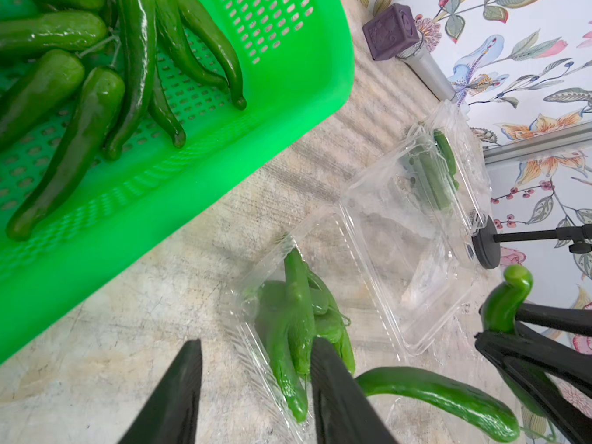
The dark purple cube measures 3 inches across.
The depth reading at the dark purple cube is 17 inches.
